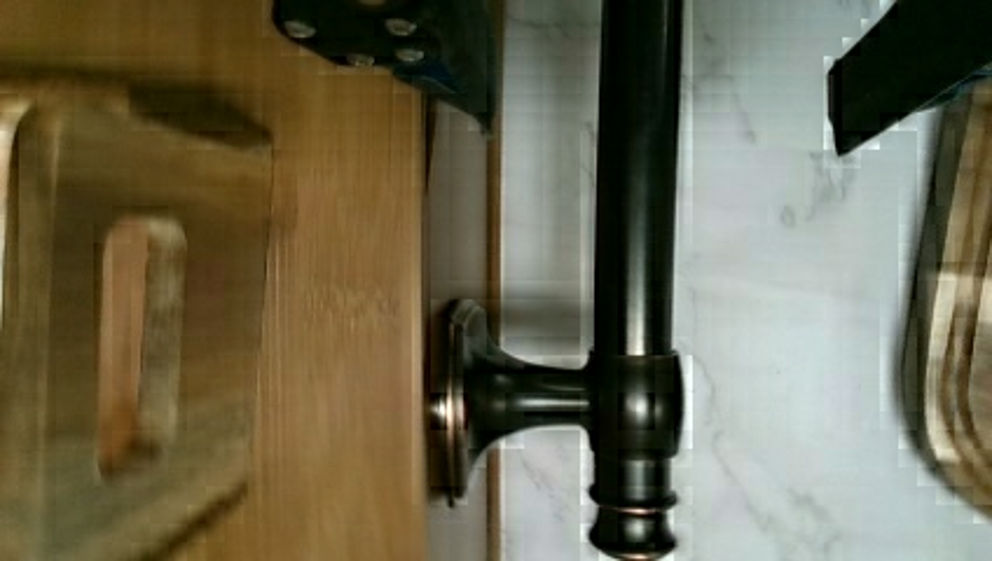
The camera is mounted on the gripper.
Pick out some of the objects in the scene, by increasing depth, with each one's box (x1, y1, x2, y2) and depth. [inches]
- wooden tray: [0, 77, 271, 561]; 4.8 in
- dark bronze metal bar: [430, 0, 683, 559]; 7.5 in
- wooden tray: [903, 84, 992, 514]; 9.6 in

